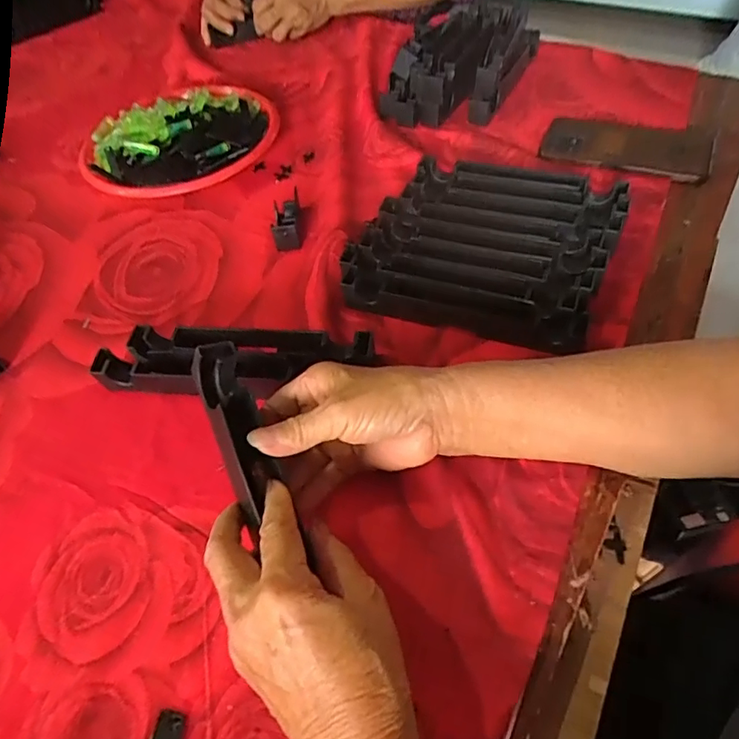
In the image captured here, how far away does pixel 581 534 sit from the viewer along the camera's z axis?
0.33 metres

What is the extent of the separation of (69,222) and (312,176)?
0.866 feet

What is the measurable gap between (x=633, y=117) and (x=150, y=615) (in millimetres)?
729

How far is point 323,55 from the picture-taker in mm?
749

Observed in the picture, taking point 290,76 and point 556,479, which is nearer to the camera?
point 556,479

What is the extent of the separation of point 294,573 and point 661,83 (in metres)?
0.70

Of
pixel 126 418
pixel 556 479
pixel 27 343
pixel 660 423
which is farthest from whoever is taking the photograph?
pixel 27 343

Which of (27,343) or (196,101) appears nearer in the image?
(27,343)

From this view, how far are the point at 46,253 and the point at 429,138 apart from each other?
1.397 feet

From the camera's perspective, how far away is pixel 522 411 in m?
0.33

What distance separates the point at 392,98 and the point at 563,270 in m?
0.31

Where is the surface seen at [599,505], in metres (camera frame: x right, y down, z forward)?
(0.147, 0.087, 0.343)

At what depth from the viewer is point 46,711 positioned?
30.2 centimetres

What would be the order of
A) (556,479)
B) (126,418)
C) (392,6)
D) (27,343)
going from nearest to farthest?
(556,479), (126,418), (27,343), (392,6)

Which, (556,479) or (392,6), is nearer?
(556,479)

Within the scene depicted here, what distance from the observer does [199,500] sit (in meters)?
0.37

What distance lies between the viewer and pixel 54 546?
361mm

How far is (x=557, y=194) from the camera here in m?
0.48

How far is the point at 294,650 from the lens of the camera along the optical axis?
24.2 cm

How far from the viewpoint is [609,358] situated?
0.34 m

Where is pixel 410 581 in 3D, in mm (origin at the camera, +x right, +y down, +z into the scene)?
(25, 129, 326)

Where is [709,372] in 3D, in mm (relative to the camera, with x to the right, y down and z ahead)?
(203, 2, 320)

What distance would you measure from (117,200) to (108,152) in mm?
64
